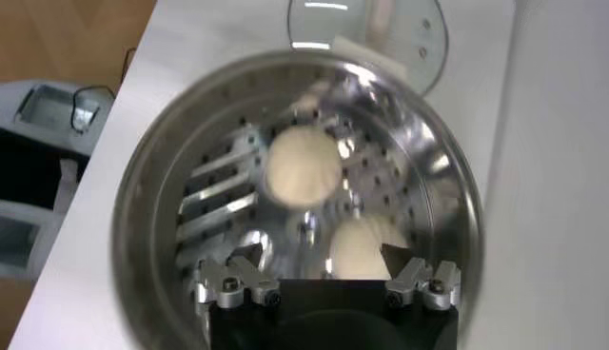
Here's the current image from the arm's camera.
the smooth cream-white bun @ (303,163) distance from viewpoint = 280 mm
the smooth cream-white bun @ (303,163) est. width = 70 mm
